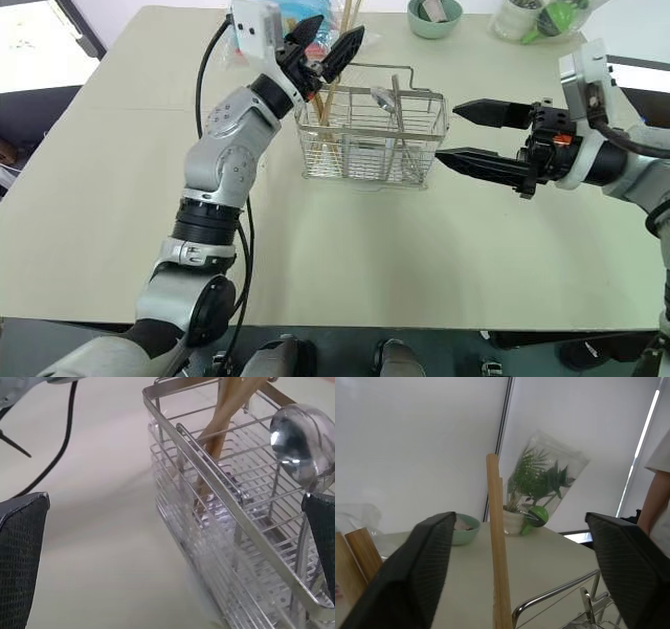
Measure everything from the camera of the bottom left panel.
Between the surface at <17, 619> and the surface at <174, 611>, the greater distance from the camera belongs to the surface at <174, 611>.
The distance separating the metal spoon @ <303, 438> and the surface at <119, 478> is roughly 239 millimetres.
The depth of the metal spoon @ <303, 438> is 209 millimetres.
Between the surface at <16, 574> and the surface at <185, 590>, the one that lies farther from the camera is the surface at <185, 590>.
